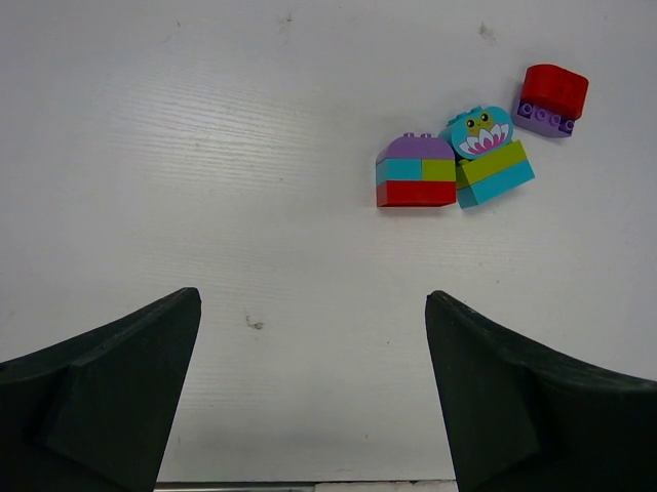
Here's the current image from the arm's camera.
Q: Estimate the distance that separates the spot at [197, 429] and the stacked legos near [438, 170]. In centimetres, please. Answer in a sentence.
A: In the real scene, the spot at [197, 429] and the stacked legos near [438, 170] are separated by 30 centimeters, point to point.
Q: Could you work out the distance between the spot at [233, 320] and the spot at [613, 126] in centimetres? Answer in a sentence.
A: The Euclidean distance from the spot at [233, 320] to the spot at [613, 126] measures 43 centimeters.
Q: Work out how far the stacked legos near [438, 170] is from the camera's viewpoint. In centimetres, please. Answer in a sentence.
A: The stacked legos near [438, 170] is at a depth of 34 centimeters.
Q: For this photo, is the spot at [613, 126] or the spot at [89, 18] closer to the camera? Answer in a sentence.
A: The spot at [613, 126] and the spot at [89, 18] differ in depth, and the closer of them is the spot at [89, 18].
Q: How far is the spot at [381, 256] from where the picture was taken in centimetres? Answer in a sentence.
A: The picture puts the spot at [381, 256] at a depth of 37 centimeters.
